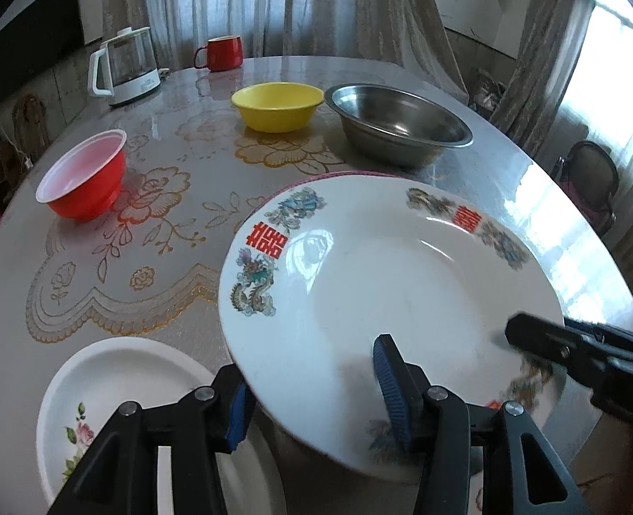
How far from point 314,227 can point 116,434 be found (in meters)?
0.15

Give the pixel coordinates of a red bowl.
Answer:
[87,174]

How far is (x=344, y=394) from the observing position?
0.366 ft

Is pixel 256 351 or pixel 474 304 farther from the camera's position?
pixel 474 304

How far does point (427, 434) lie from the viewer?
0.06 metres

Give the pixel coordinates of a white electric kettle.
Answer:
(124, 66)

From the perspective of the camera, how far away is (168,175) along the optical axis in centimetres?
25.3

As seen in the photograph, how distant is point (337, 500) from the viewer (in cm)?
10.0

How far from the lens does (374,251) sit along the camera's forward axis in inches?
7.05

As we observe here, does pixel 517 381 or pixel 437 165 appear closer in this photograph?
pixel 517 381

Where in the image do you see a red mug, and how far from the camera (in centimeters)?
(222, 53), 45.9 centimeters

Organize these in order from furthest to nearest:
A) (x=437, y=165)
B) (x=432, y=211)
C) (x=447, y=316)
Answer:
(x=437, y=165) > (x=432, y=211) > (x=447, y=316)

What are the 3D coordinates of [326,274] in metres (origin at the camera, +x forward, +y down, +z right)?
(0.164, 0.010, 0.006)

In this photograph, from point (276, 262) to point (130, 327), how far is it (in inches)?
4.74

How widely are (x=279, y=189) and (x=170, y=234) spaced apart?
0.359ft

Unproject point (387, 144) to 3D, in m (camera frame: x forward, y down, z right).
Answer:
(0.239, -0.110, 0.069)

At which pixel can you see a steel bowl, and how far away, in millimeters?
[397,123], 320 millimeters

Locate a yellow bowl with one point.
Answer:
[277,106]

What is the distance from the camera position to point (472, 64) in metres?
1.70

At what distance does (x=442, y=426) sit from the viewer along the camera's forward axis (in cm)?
5.8

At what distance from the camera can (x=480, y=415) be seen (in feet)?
0.21

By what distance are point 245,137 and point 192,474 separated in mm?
337

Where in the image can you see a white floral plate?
[115, 402]
